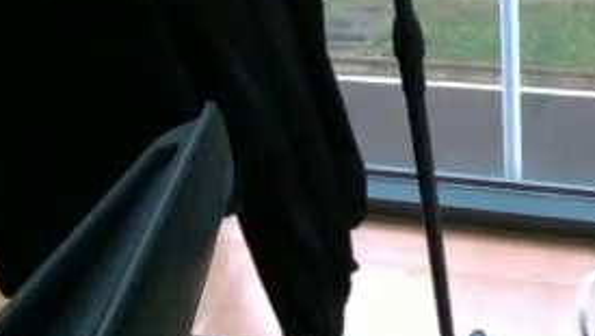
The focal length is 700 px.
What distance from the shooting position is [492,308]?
4.398ft

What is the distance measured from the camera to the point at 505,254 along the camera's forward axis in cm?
142.9

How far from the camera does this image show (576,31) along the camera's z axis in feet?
4.307

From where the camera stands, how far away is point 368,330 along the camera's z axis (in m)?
1.367

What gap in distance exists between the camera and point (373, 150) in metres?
1.686

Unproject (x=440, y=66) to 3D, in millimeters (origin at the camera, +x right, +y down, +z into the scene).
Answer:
(305, -217, 1467)

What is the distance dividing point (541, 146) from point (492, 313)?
1.407 ft

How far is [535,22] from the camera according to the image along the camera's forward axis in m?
1.328

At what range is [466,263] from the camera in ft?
4.722

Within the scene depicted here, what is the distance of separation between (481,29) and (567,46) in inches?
7.04

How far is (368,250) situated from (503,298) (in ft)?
1.048

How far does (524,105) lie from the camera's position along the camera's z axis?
4.818 ft

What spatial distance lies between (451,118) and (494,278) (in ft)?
1.243

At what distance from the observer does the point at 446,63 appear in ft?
4.766

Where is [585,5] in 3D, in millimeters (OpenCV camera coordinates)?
(550, -314, 1271)

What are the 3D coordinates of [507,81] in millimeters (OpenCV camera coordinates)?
(445, -185, 1438)
